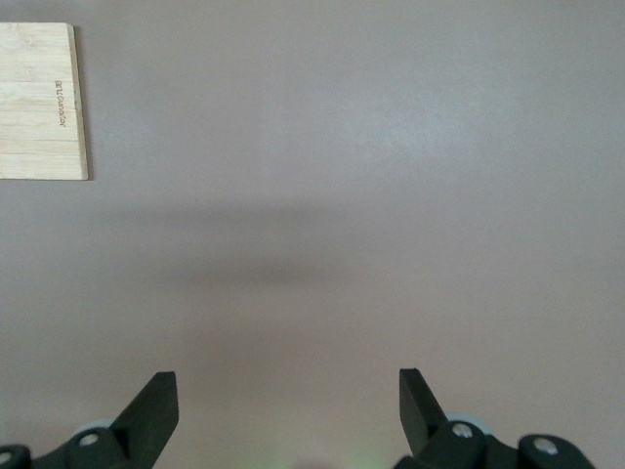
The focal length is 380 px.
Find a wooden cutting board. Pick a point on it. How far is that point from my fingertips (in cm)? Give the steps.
Where the fingertips would meet: at (289, 373), depth ≈ 16.4 cm
Wooden cutting board: at (42, 132), depth ≈ 59.5 cm
Ahead = object depth - fingertip depth = 59.5 - 16.4 = 43.1 cm
Right of the fingertips ≈ -42.2 cm
Down from the fingertips ≈ -22.5 cm
Distance = sqrt(ahead^2 + right^2 + down^2) = sqrt(43.1^2 + (-42.2)^2 + (-22.5)^2) = 64.4 cm
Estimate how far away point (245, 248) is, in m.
0.631
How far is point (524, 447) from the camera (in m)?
0.098
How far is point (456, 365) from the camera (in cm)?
64.7
